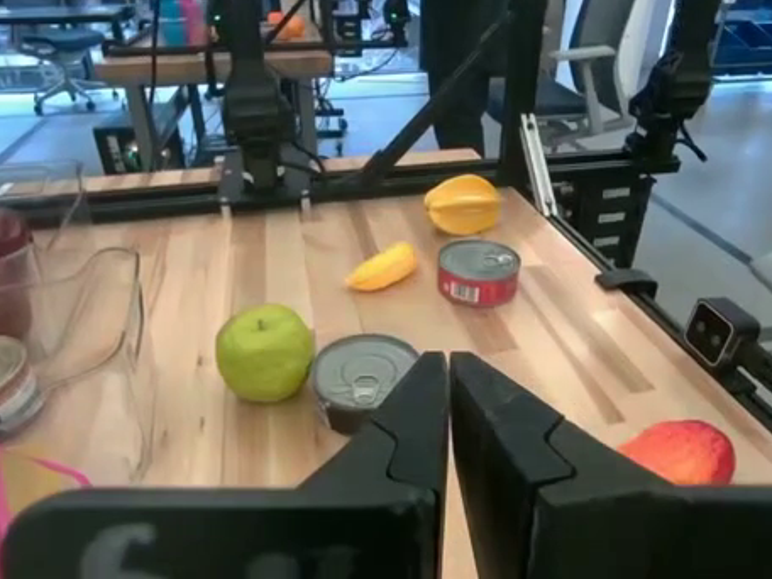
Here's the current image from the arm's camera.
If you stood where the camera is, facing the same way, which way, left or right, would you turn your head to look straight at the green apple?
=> left
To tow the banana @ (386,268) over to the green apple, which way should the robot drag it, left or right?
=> left
